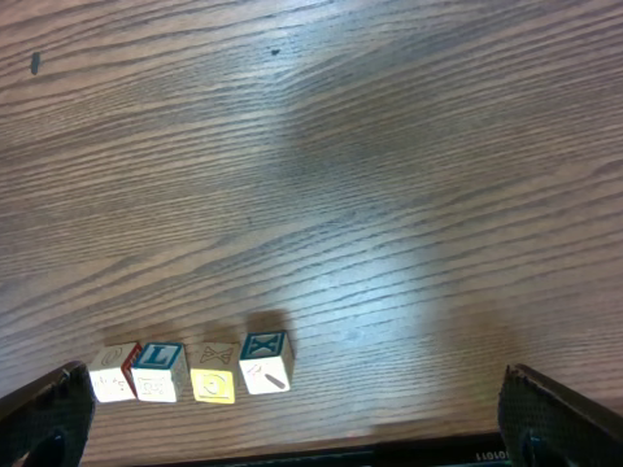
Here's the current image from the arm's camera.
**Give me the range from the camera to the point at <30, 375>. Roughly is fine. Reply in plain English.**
Estimated at 34 centimetres.

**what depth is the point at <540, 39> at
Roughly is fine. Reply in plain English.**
About 22 centimetres.

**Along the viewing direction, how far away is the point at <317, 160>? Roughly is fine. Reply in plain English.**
Estimated at 25 centimetres.

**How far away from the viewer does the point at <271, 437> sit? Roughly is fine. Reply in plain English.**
35 centimetres from the camera.

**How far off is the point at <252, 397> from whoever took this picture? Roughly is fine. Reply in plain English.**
Looks like 33 centimetres.

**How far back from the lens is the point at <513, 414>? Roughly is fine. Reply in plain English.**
It's roughly 9 centimetres from the lens.

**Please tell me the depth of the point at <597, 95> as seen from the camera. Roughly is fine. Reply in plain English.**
Approximately 23 centimetres.

